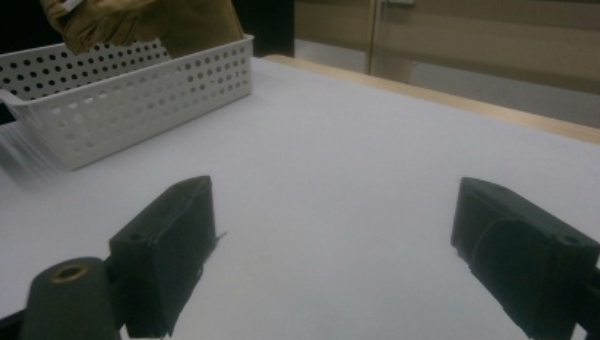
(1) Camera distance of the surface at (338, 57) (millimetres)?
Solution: Roughly 1990mm.
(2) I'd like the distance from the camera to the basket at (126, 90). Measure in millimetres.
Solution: Roughly 345mm.
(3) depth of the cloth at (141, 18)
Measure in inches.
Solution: Roughly 14.8in.
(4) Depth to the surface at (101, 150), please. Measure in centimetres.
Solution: Roughly 34.6cm.
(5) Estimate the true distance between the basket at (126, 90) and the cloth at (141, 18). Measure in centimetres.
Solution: Roughly 9.8cm.
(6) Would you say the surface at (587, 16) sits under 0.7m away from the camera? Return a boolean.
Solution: False
